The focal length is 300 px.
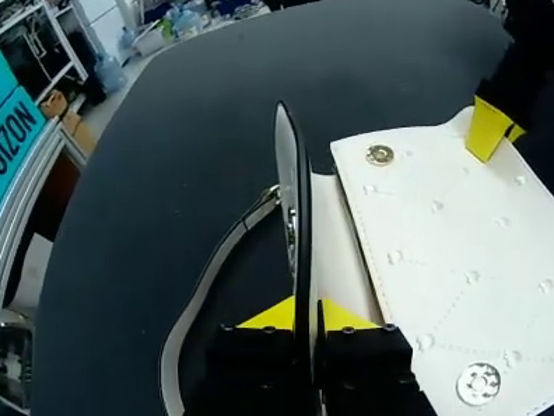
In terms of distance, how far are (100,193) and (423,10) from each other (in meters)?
0.591

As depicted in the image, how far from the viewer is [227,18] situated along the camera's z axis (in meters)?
3.269

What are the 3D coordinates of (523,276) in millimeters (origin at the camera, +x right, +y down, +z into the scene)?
(148, 44, 131)

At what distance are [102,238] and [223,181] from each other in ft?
0.475

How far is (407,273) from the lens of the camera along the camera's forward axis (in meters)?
0.147

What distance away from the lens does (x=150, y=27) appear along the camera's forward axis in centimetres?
327.2

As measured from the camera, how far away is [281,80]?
1.128 ft

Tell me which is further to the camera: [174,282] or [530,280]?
[174,282]

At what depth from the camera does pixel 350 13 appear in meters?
0.446

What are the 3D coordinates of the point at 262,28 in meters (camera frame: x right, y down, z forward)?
(-0.036, -0.341, 0.493)

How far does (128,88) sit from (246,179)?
3.313 meters

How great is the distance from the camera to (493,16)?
1.141 ft

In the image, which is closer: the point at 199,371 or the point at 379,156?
the point at 199,371

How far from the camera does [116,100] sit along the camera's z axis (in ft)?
8.998

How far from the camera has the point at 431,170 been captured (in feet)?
0.626

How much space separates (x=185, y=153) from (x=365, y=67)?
0.759 feet

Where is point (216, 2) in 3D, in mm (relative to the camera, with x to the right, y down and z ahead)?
(-974, -2964, 3502)

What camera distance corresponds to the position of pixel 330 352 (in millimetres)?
80

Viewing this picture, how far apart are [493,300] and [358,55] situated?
0.329 metres

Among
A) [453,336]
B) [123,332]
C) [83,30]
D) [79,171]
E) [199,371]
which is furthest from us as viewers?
[83,30]

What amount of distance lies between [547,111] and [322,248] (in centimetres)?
28.6

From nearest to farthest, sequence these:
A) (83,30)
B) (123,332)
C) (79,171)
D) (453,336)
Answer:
(453,336), (123,332), (79,171), (83,30)

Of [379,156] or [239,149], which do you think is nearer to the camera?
[379,156]
